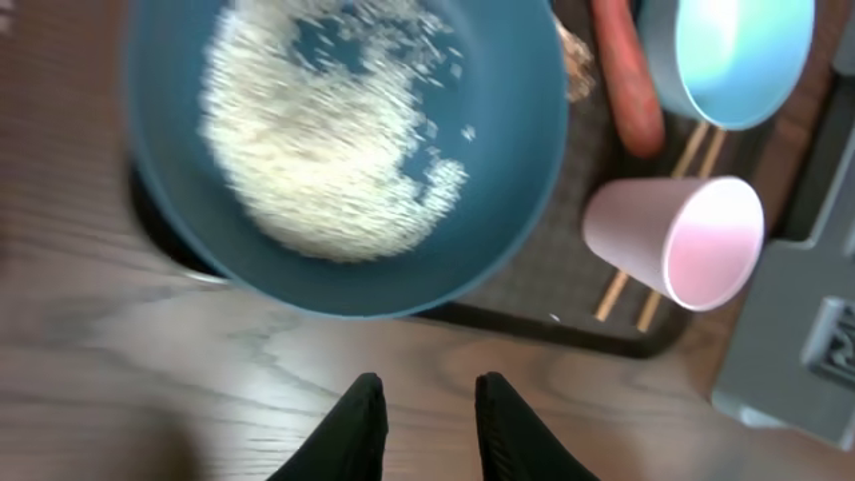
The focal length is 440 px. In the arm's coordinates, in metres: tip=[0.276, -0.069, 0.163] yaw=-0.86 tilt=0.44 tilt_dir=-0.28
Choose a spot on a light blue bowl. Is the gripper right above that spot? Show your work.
Light blue bowl: pixel (726, 46)
Spot straight below the gripper: (325, 241)
Gap right in the image ≈ 0.287 m
Gap up in the image ≈ 0.123 m
Image right, in the arm's axes = (cos(yaw), sin(yaw)) = (cos(-0.86), sin(-0.86)) = (0.652, -0.758)
Image up, in the arm's axes = (-sin(yaw), cos(yaw)) = (0.758, 0.652)
Move = gap right × image right + gap up × image up = 0.287 × (0.652, -0.758) + 0.123 × (0.758, 0.652) = (0.280, -0.137) m
Target = tip + move = (0.276, -0.069) + (0.280, -0.137) = (0.556, -0.206) m
Distance to move = √(0.280² + (-0.137)²) = 0.312 m
Lined up (within 0.02 m)? 0.312 ≥ 0.02, so no
